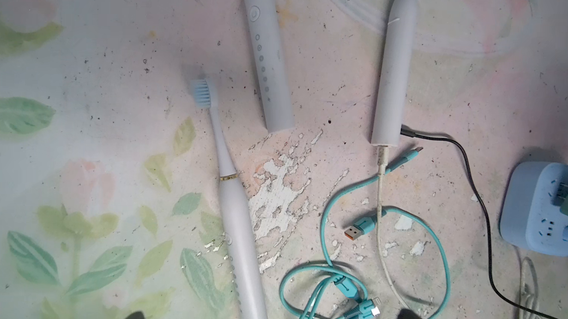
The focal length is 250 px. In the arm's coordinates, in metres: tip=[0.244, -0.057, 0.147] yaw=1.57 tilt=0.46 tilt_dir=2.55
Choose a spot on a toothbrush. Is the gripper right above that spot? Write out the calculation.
Toothbrush: at (232, 194)
Where the gripper would land: (232, 223)
Error right in the picture ≈ 0.000 m
Error up in the picture ≈ 0.022 m
Picture right, in the arm's axes = (cos(yaw), sin(yaw)) = (cos(1.57), sin(1.57)) = (0.001, 1.000)
Picture up, in the arm's axes = (-sin(yaw), cos(yaw)) = (-1.000, 0.001)
Move = error right * picture right + error up * picture up = 0.000 * (0.001, 1.000) + 0.022 * (-1.000, 0.001) = (-0.022, 0.000) m
New position = tip + move = (0.244, -0.057) + (-0.022, 0.000) = (0.222, -0.057) m
Length of the move = sqrt((-0.022)^2 + 0.000^2) = 0.022 m
Lined up (within 0.02 m)? 0.022 >= 0.02, so no
